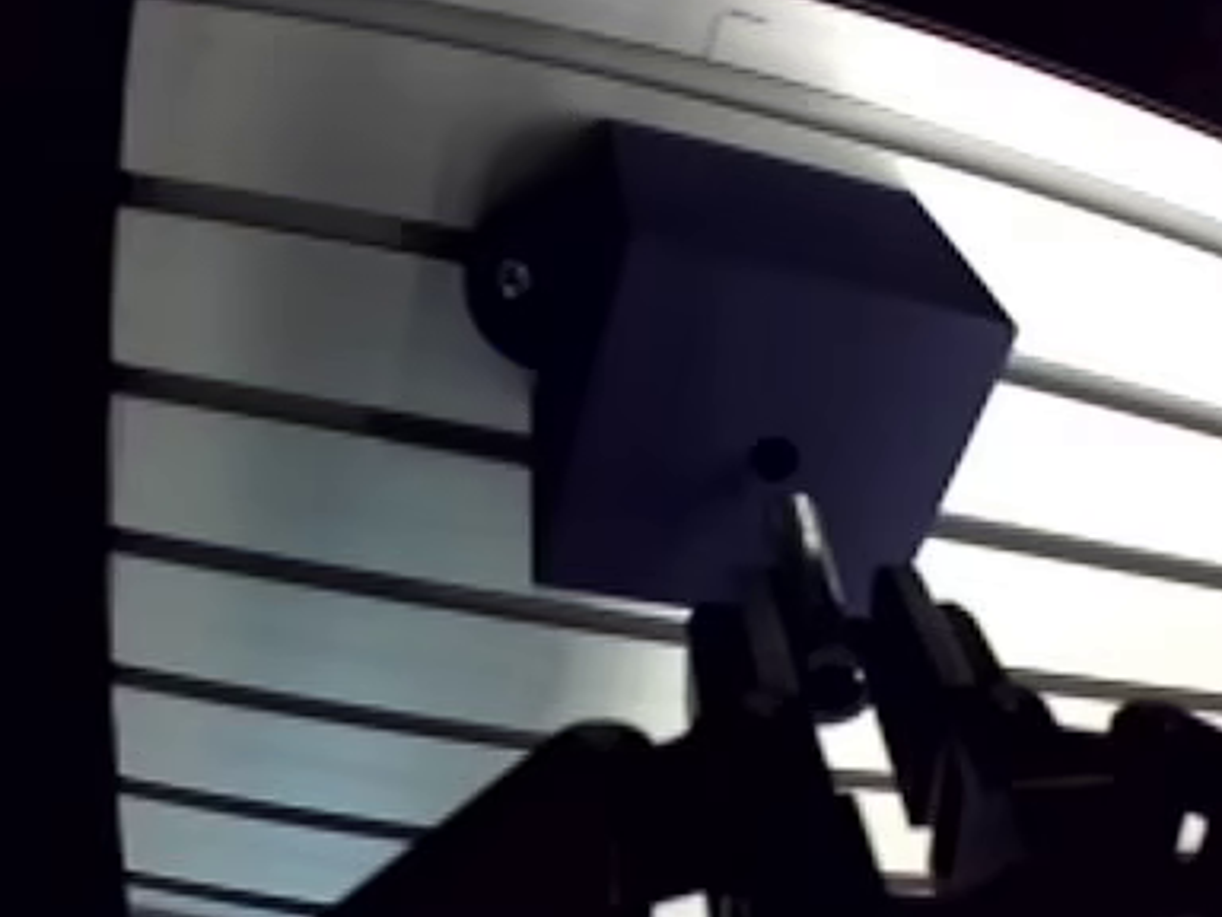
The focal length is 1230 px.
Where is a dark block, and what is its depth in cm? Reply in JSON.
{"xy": [701, 300], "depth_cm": 20.6}
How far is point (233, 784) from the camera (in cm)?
36.4
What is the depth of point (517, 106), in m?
0.254
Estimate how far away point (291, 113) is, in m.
0.250
